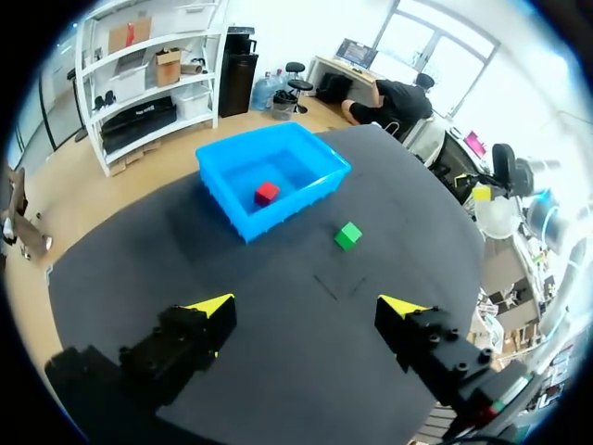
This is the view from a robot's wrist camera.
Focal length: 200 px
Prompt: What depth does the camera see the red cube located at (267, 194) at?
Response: approximately 305 mm

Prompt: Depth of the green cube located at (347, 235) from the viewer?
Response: approximately 311 mm

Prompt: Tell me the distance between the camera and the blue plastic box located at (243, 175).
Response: approximately 346 mm

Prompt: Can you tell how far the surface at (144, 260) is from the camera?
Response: approximately 215 mm

